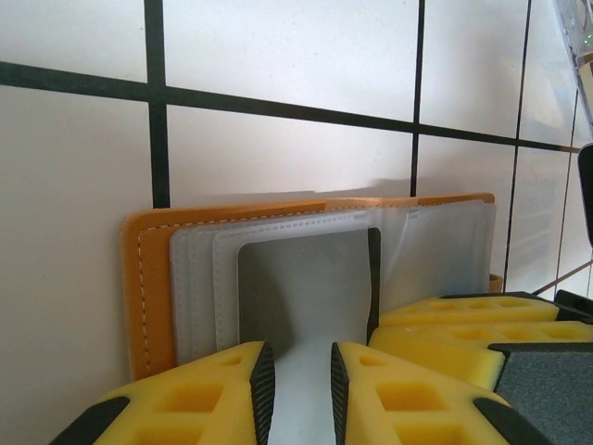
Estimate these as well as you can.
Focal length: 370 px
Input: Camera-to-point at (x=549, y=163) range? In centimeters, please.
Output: 24.1
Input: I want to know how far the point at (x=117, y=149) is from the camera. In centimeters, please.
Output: 7.6
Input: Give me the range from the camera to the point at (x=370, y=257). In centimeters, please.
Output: 12.1
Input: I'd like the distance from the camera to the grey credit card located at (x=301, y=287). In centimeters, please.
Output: 10.3
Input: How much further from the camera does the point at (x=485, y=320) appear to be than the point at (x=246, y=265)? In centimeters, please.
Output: 2.9
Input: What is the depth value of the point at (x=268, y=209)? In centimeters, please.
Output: 9.8
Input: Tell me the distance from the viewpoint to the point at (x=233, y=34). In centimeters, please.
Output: 9.0
